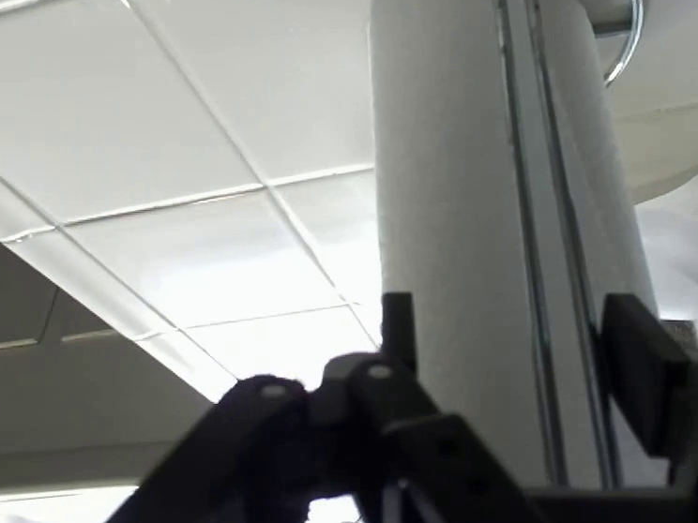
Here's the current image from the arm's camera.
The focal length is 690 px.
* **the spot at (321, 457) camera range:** 117 millimetres
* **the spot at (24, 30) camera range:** 338 millimetres
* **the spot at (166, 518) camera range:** 89 millimetres
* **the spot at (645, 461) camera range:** 159 millimetres
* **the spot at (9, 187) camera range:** 442 millimetres
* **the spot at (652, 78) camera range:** 341 millimetres
